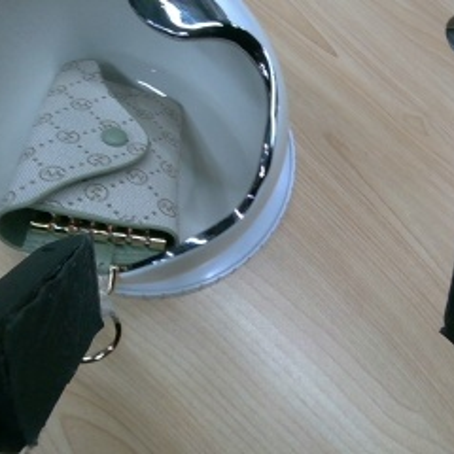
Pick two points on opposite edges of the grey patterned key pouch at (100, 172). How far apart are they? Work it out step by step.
Real span ≈ 6.0 cm
Opposite edges: (27, 143), (176, 203)
Span in the image = √((176 − 27)² + (203 − 143)²) = 161 px
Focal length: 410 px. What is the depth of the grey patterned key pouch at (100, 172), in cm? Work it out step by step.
Distance = focal length × real span / span in the image = 410 × 6.0 / 161 = 15.3 cm
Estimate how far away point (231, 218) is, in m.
0.149
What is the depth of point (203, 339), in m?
0.223
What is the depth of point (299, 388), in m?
0.225
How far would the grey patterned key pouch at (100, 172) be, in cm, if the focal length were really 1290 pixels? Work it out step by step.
Distance = focal length × real span / span in the image = 1290 × 6.0 / 161 = 48.1 cm
